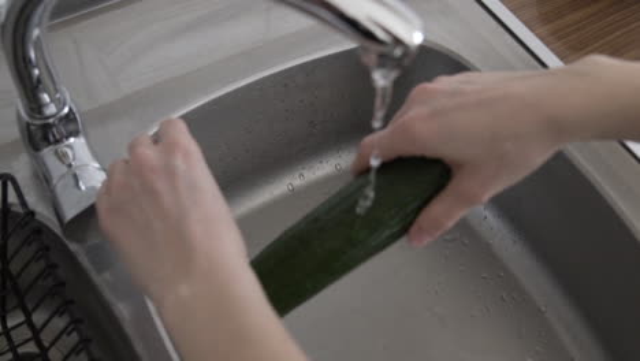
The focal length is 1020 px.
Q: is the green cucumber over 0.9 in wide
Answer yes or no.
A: yes
